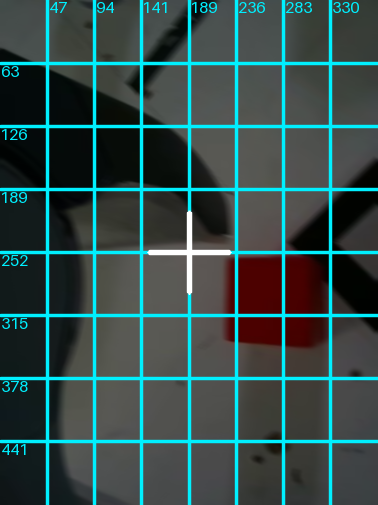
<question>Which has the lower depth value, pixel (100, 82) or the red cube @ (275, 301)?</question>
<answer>The red cube @ (275, 301) is nearer the lens.</answer>
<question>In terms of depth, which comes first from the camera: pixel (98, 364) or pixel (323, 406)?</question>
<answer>The nearer one is pixel (323, 406).</answer>
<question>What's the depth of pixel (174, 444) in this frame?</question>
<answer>8.7 in or so.</answer>
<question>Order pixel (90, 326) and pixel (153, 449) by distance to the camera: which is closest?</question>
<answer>I'd say pixel (153, 449).</answer>
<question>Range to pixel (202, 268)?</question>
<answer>Maybe 9.0 in.</answer>
